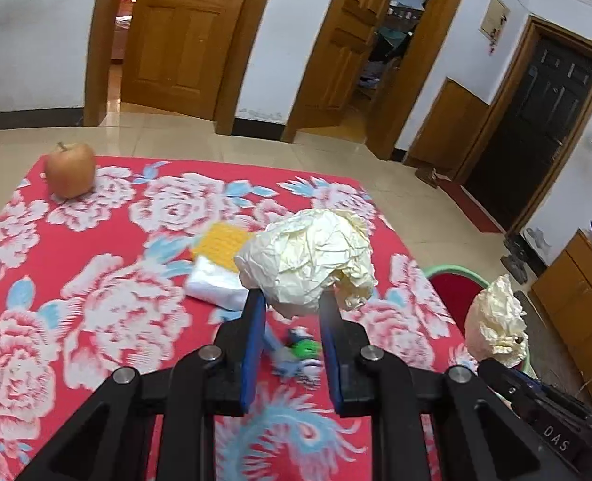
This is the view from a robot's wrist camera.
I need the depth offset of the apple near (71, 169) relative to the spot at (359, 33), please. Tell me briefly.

Close to -1.61 m.

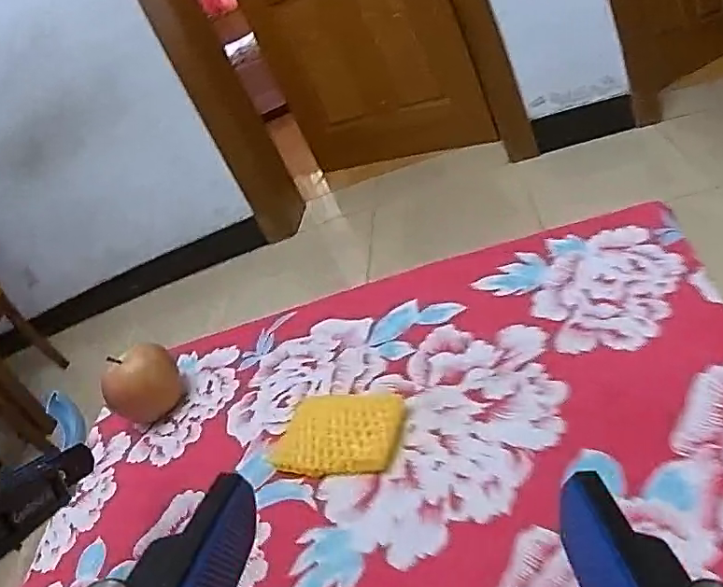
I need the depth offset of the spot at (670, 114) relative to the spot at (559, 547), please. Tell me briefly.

Close to 1.43 m.

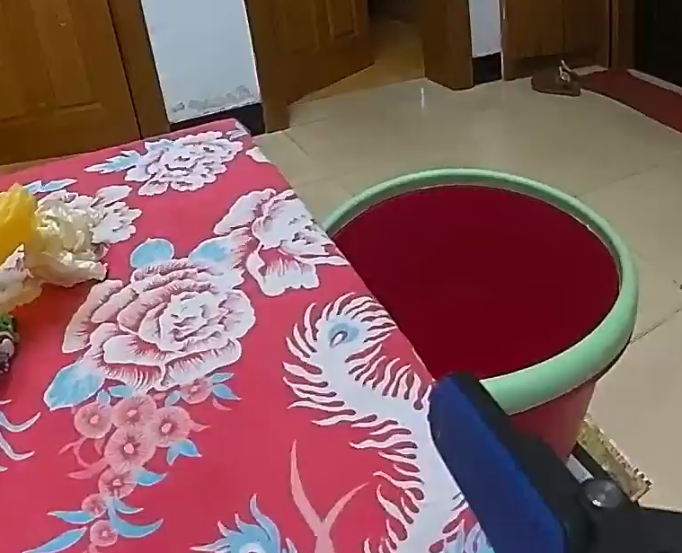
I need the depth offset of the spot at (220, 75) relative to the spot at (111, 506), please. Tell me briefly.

Close to 1.65 m.

